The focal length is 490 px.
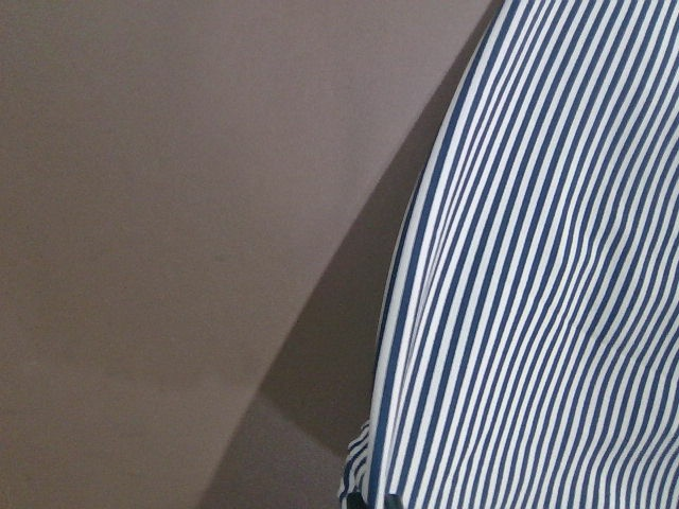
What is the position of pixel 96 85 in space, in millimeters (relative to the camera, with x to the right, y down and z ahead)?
(-93, -65, 187)

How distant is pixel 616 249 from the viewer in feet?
0.72

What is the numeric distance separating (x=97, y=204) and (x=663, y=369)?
0.25m

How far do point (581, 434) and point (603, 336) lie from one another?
0.143 ft

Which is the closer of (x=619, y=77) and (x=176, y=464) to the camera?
(x=176, y=464)

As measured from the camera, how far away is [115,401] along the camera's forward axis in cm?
18.8

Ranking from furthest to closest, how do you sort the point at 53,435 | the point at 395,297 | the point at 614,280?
the point at 614,280, the point at 53,435, the point at 395,297

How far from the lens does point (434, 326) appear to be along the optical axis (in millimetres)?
195

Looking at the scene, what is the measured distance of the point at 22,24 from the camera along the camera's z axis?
18.3 centimetres

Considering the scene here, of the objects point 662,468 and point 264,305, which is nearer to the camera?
point 264,305

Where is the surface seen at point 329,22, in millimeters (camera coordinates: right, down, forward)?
(-4, -97, 204)

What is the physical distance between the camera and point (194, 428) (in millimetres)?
193

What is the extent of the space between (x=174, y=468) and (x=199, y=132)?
0.13 m

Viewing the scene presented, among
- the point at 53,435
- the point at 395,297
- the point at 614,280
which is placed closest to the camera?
the point at 395,297

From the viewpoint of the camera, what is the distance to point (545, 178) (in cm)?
21.1

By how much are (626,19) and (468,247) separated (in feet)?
0.43

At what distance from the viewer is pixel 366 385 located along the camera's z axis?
0.21m

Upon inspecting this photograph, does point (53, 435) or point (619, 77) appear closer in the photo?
point (53, 435)

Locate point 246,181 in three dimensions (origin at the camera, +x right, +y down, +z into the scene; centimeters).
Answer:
(-3.7, -3.0, 19.8)

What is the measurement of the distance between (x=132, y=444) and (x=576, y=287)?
0.19 m

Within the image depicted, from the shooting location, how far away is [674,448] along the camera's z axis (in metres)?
0.22

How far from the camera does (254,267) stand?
0.650ft

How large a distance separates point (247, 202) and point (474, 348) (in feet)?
0.36
